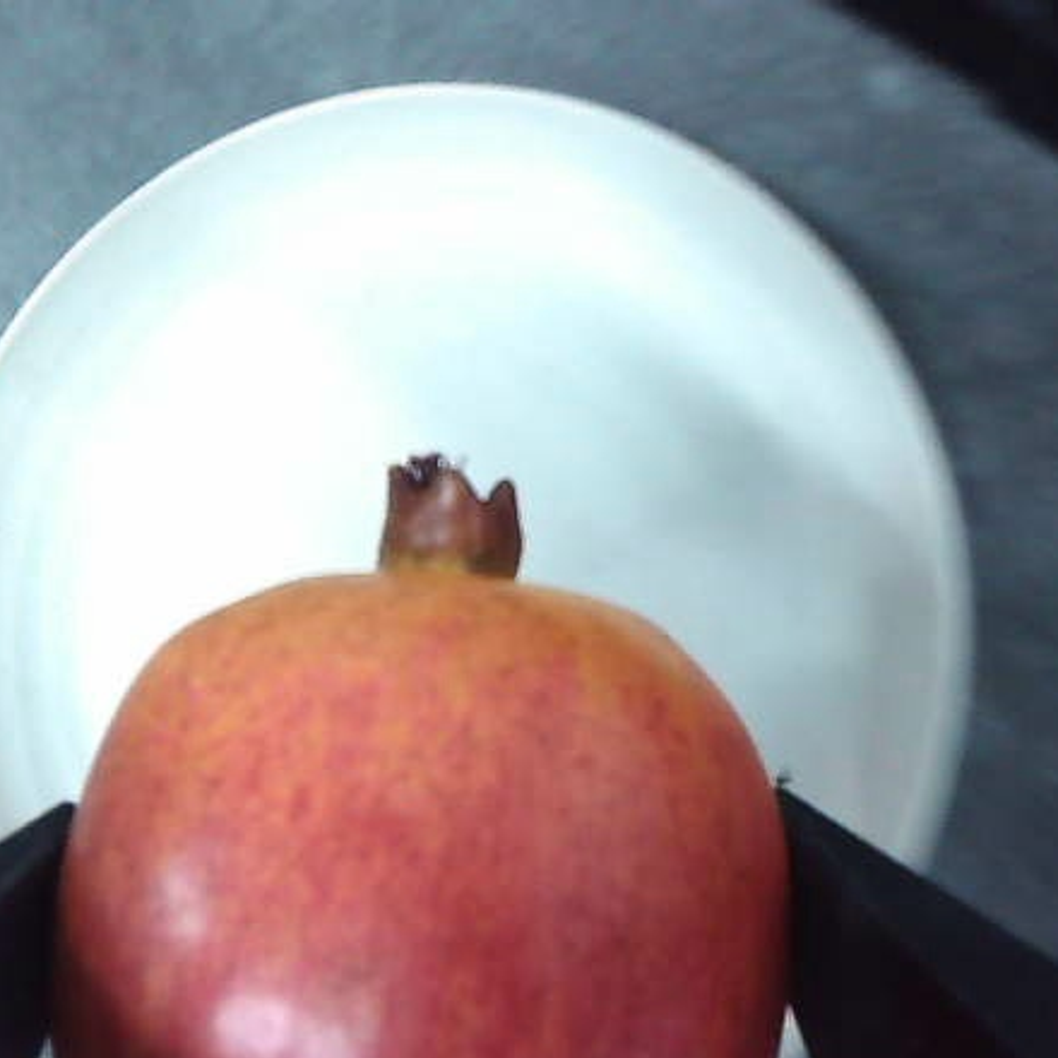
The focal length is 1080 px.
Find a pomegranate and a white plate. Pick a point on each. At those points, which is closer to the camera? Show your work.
Pomegranate: at (429, 866), depth ≈ 8.6 cm
White plate: at (520, 282), depth ≈ 22.2 cm
Depths: 8.6 < 22.2
Answer: pomegranate
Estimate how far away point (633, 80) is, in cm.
22.6
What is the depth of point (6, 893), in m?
0.094
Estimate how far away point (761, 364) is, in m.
0.203
